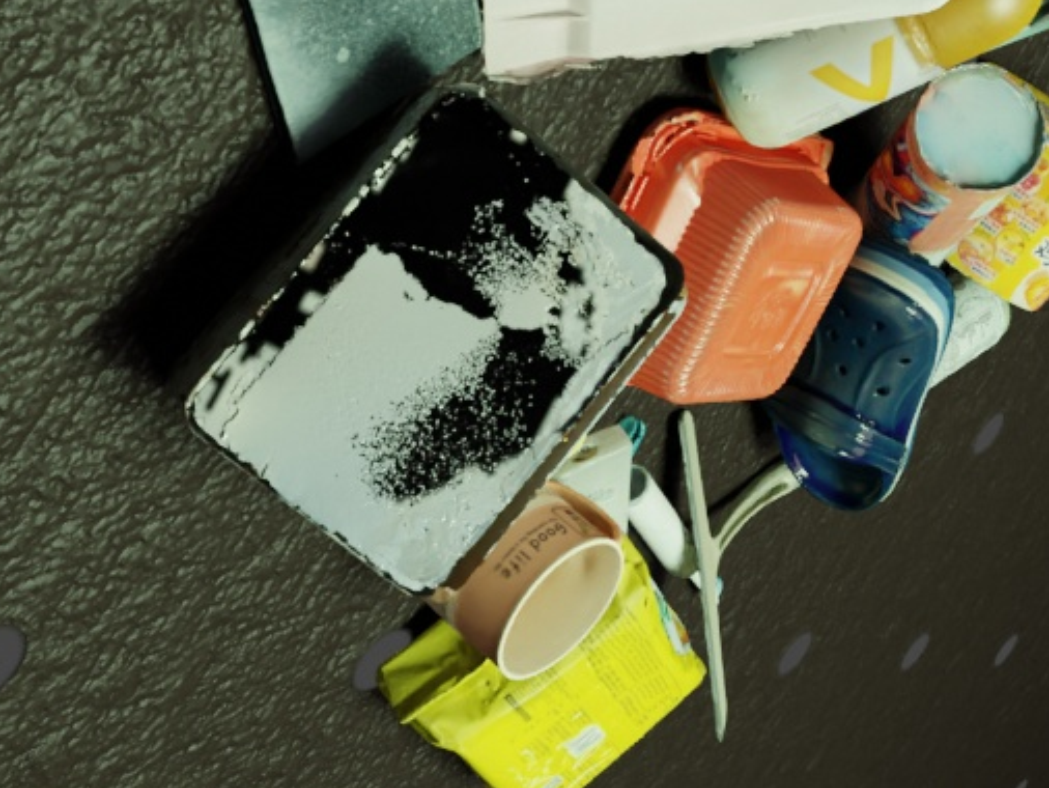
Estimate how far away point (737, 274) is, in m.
0.967
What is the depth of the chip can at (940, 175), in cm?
105.7
